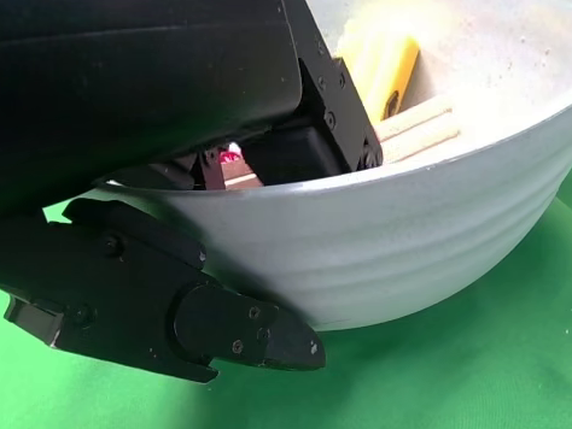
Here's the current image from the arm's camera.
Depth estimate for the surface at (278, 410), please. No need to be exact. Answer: 6 inches
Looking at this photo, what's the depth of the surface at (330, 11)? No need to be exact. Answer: 11 inches
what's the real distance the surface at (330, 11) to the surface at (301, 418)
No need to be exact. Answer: 9 inches
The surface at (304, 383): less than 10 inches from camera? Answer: yes
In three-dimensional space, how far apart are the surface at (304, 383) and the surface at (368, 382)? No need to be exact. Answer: 1 inch
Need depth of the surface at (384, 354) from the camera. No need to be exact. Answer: 7 inches
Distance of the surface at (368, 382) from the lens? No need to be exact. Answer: 7 inches
